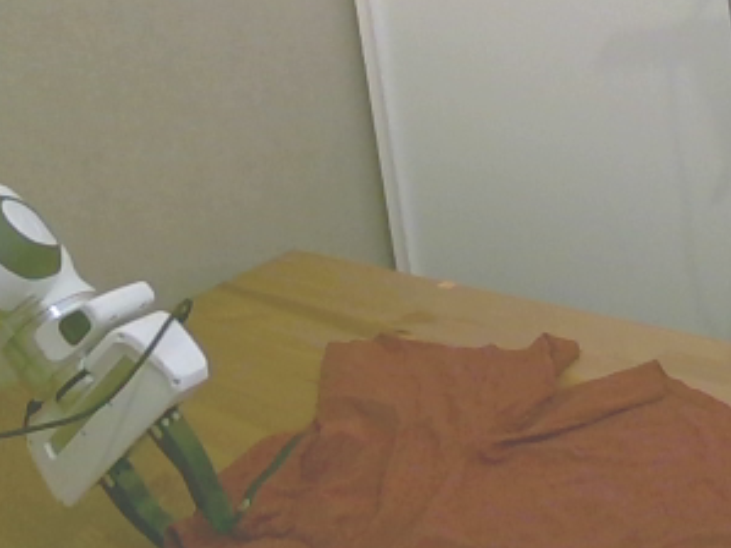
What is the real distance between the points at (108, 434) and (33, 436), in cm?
9.1
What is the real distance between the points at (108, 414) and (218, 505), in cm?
11.5
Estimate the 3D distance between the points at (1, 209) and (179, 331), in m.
0.16
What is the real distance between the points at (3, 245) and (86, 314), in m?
0.08
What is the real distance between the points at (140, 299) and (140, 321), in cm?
3.0
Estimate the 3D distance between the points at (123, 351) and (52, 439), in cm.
12.7
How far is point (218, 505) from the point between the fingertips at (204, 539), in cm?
4.1
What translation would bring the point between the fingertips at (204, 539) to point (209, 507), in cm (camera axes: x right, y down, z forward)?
0.9, -3.4, -2.3
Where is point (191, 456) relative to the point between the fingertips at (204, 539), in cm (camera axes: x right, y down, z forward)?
-0.7, -7.0, -1.2
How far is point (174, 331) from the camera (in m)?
0.75
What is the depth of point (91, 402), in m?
0.78
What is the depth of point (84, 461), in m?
0.79
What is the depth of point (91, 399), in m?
0.77
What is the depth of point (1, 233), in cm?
70.0
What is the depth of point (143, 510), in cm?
77.7
